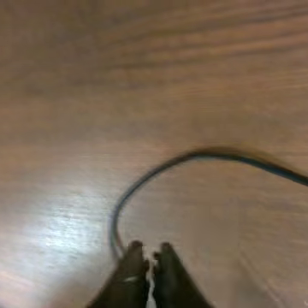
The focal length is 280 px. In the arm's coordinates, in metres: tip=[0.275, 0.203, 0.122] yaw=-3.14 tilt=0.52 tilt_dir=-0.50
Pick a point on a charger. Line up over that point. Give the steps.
Charger: pixel (225, 158)
Going straight down, the gripper lands at: (232, 171)
Error right in the picture ≈ -0.005 m
Error up in the picture ≈ 0.009 m
Picture right, in the arm's axes = (cos(yaw), sin(yaw)) = (cos(-3.14), sin(-3.14)) = (-1.000, -0.002)
Picture up, in the arm's axes = (-sin(yaw), cos(yaw)) = (0.002, -1.000)
Move = error right × picture right + error up × picture up = -0.005 × (-1.000, -0.002) + 0.009 × (0.002, -1.000) = (0.005, -0.009) m
New position = tip + move = (0.275, 0.203) + (0.005, -0.009) = (0.280, 0.194) m
Distance to move = √(0.005² + (-0.009)²) = 0.010 m
Lined up to begin with (within 0.02 m)? 0.010 < 0.02, so yes
